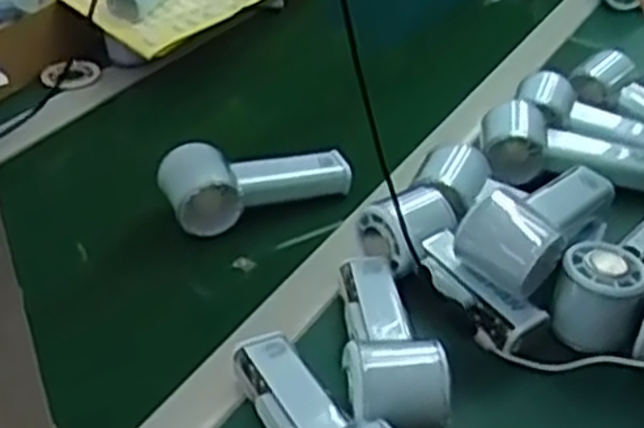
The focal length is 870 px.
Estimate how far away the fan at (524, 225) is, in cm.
63.1
